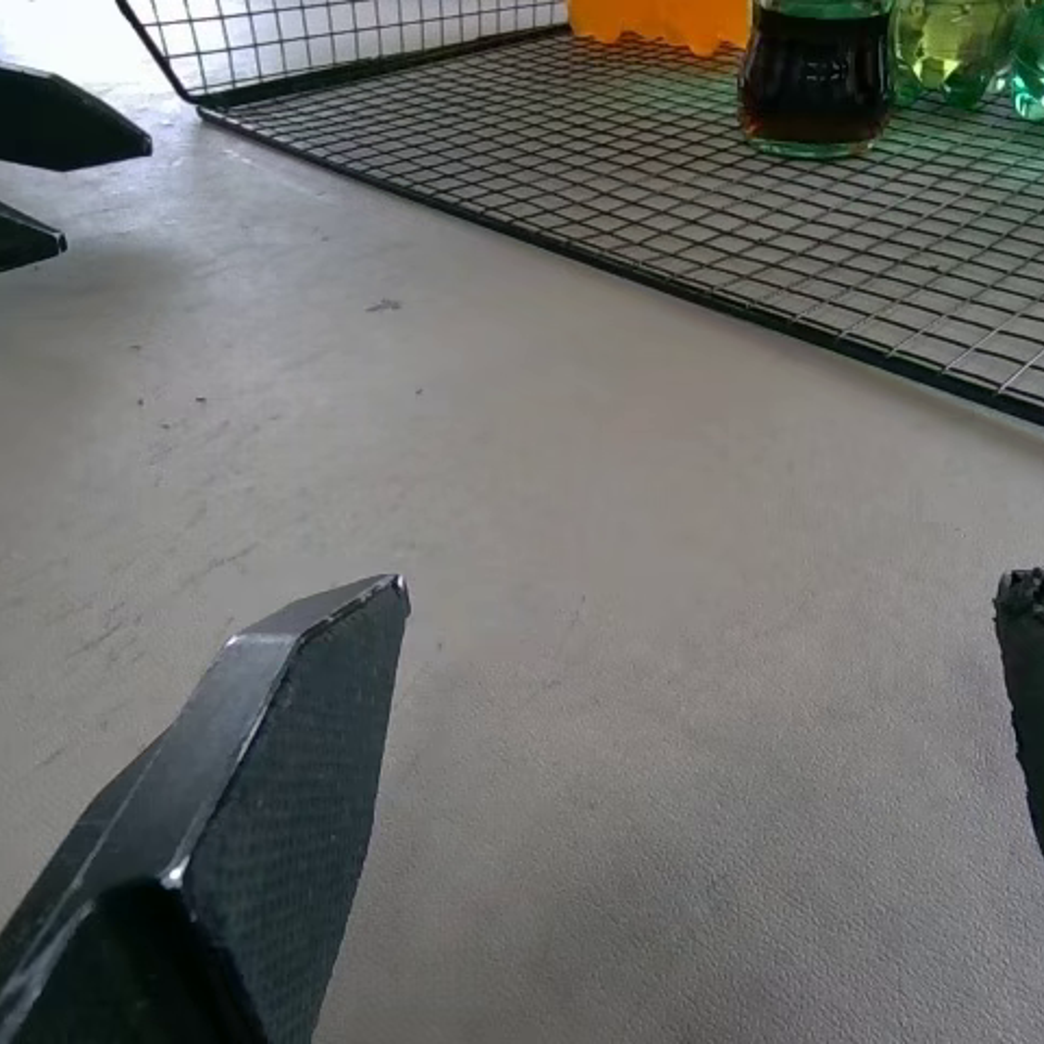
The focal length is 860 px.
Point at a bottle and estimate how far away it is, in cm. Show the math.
Position in the image: (814, 70)
Opposite edges: (740, 79), (890, 79)
Size in the image = 890 − 740 = 150 px
Real size ≈ 5.2 cm
Distance from the camera = focal length × real size / size in the image = 860 × 5.2 / 150 = 29.8 cm
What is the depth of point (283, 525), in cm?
15.8
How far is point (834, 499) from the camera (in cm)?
15.9
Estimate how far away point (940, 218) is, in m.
0.256
